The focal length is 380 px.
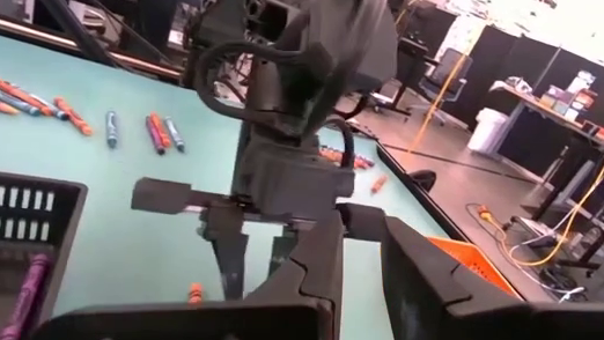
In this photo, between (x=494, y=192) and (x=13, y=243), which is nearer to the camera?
(x=13, y=243)

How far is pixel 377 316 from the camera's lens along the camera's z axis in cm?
36.4

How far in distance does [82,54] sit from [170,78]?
0.430 ft

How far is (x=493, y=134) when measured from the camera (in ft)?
14.534

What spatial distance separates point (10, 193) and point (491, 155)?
508.4 centimetres

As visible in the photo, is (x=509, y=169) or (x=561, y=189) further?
(x=509, y=169)

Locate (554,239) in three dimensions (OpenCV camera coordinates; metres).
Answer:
(1.974, 0.548, 2.763)

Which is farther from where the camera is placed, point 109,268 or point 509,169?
point 509,169

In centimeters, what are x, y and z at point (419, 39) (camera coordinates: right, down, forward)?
(140.1, -154.7, 435.0)

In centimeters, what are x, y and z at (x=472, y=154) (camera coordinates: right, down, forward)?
(216.9, -19.7, 459.6)

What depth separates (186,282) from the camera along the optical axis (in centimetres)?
31.7

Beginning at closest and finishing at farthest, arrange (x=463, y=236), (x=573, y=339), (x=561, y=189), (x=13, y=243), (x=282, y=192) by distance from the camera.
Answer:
(x=573, y=339), (x=282, y=192), (x=13, y=243), (x=463, y=236), (x=561, y=189)

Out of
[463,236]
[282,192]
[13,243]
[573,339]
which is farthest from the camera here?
[463,236]

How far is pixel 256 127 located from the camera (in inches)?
10.24

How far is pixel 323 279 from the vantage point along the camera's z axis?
0.068 m

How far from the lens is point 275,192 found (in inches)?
9.02

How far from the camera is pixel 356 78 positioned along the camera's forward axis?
20.8 centimetres

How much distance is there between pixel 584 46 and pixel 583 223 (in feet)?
6.307

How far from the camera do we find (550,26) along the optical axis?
3718 millimetres

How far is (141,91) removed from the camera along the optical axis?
588 mm

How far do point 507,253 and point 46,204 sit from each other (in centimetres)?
285.5

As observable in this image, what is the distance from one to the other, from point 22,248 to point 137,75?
41.4cm

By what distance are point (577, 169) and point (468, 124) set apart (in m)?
1.653
